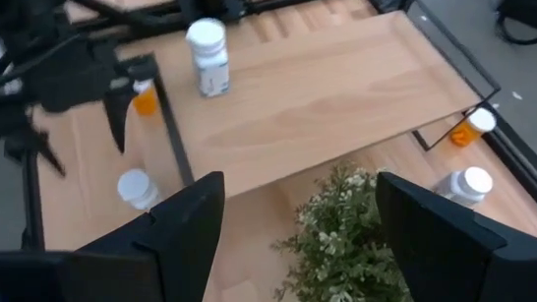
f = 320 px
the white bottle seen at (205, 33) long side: 0.091 m
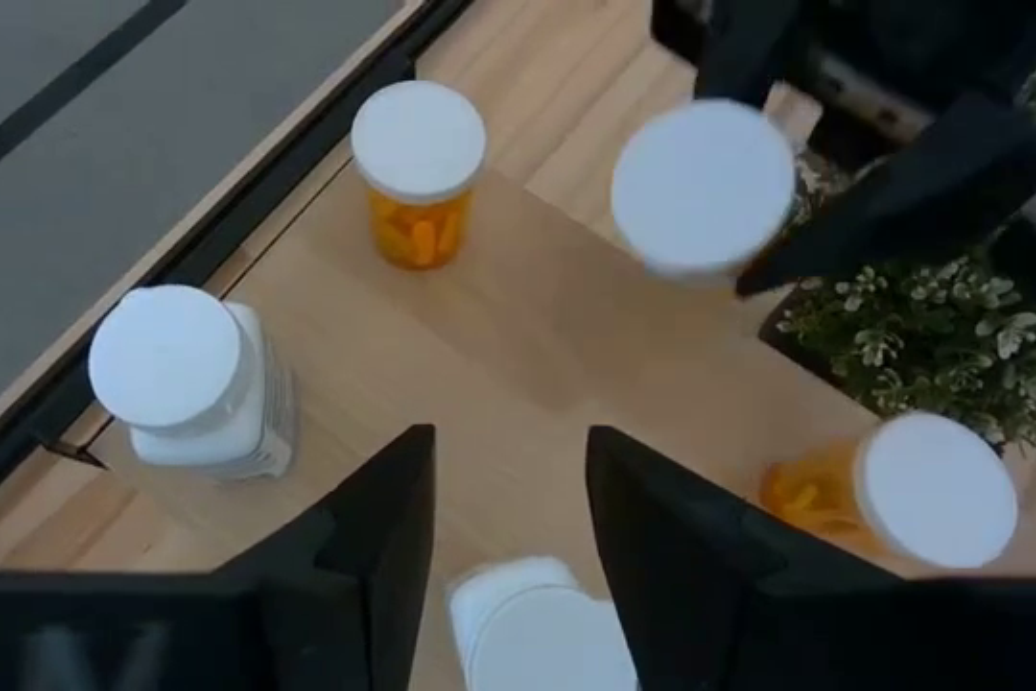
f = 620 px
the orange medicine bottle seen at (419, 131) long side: 0.072 m
